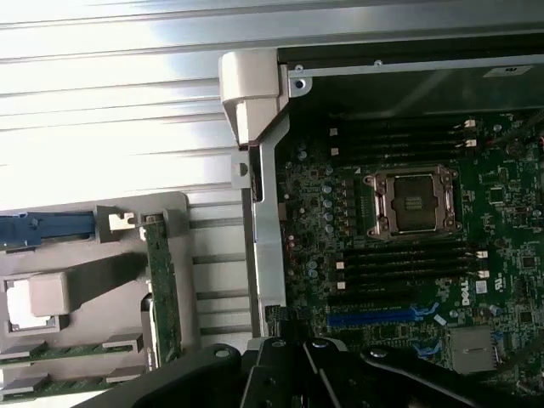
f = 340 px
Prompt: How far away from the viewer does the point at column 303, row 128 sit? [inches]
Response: 14.1 inches

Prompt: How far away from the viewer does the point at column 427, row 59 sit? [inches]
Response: 8.4 inches

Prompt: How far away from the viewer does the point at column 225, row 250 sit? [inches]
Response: 14.7 inches

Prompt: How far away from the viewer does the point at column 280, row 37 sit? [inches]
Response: 14.7 inches

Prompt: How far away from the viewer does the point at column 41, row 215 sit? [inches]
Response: 10.0 inches

